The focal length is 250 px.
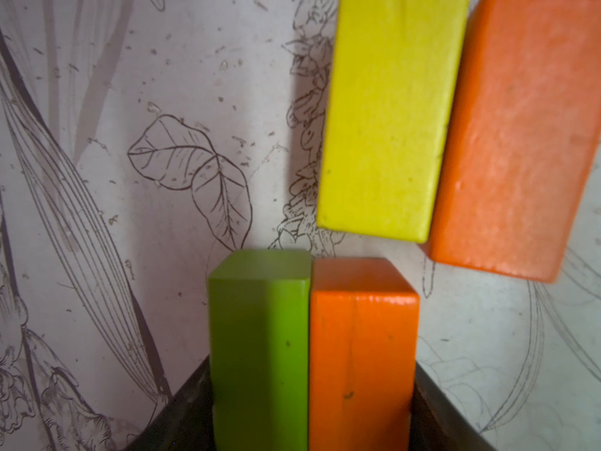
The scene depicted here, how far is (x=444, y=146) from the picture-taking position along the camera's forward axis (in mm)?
62

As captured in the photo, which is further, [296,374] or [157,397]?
[157,397]

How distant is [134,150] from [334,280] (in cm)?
10.3

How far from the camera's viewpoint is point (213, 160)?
0.106m

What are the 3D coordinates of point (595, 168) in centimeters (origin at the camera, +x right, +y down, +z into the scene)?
(9.4, -1.7, 7.6)

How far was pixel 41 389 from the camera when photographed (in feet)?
0.506

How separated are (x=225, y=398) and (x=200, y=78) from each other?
0.354 ft

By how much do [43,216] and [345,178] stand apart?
0.513 feet

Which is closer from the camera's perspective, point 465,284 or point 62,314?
point 465,284

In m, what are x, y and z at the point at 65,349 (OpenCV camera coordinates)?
(-0.127, 0.063, 0.144)

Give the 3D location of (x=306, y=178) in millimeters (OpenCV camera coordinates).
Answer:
(3, -17, 98)

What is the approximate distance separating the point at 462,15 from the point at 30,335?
0.233m

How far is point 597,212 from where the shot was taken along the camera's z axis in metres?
0.078

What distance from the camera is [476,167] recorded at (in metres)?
0.058

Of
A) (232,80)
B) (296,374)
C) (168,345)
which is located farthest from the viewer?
(168,345)

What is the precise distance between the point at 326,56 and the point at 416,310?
84 mm

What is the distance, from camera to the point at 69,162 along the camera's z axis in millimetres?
124

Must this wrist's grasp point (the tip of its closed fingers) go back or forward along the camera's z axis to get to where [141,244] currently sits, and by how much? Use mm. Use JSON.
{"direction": "forward", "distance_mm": 25}

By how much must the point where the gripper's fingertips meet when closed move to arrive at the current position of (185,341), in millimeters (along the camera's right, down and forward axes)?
(-59, 3, 28)

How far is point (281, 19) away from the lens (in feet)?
0.300

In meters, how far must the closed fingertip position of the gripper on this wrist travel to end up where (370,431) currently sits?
0.029

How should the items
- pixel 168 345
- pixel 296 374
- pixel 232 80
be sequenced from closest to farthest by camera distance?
pixel 296 374
pixel 232 80
pixel 168 345

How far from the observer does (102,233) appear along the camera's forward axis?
126 mm

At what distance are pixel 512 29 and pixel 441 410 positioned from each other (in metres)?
0.087

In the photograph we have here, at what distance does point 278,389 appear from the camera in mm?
76

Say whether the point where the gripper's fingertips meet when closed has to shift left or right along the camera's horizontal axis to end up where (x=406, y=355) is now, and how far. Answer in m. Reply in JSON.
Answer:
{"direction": "right", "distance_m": 0.025}

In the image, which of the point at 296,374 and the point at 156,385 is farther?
the point at 156,385
